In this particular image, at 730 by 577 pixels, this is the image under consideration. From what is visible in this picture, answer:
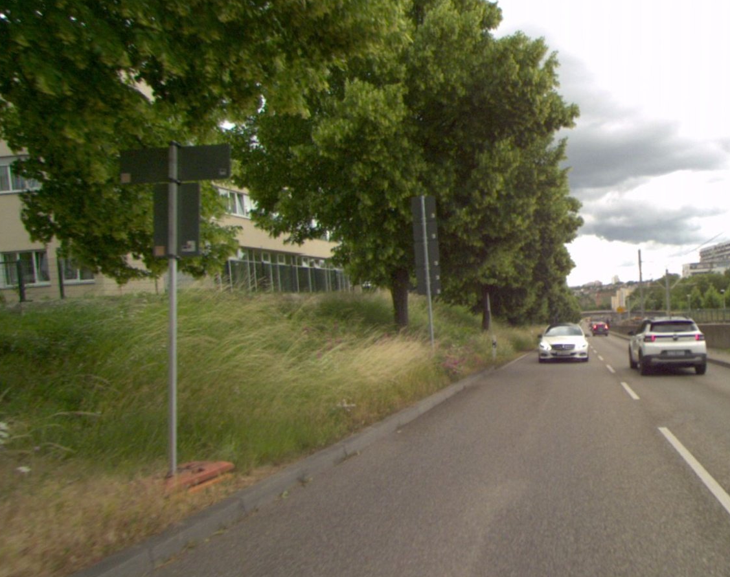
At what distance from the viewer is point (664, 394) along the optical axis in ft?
36.7

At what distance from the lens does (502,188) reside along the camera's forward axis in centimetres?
1583

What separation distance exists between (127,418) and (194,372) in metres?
2.49

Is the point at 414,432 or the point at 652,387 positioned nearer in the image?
the point at 414,432

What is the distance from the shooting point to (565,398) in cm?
1164

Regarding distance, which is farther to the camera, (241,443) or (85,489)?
(241,443)

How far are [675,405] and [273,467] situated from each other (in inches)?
289

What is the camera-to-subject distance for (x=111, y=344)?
1065 cm

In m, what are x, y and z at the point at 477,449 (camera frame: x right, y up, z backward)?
(1.46, -2.08, -7.47)

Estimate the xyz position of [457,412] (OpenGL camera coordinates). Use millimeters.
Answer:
(1727, -2246, -10710)

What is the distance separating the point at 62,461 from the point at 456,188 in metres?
11.4

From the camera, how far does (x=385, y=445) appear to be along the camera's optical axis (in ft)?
27.2

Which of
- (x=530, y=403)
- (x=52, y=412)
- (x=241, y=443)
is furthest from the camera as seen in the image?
(x=530, y=403)

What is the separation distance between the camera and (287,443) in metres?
7.10

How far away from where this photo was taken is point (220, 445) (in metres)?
7.49

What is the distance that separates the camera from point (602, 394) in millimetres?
11829

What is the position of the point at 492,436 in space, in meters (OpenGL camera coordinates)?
(1.85, -2.13, -8.31)

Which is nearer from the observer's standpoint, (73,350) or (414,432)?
(414,432)

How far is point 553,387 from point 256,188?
10.1m

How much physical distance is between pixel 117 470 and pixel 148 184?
2.58 m

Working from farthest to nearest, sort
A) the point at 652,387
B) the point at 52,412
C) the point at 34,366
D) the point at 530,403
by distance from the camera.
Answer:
the point at 652,387 → the point at 530,403 → the point at 34,366 → the point at 52,412

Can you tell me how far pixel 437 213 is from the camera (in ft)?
56.2

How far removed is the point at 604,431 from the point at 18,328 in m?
9.32
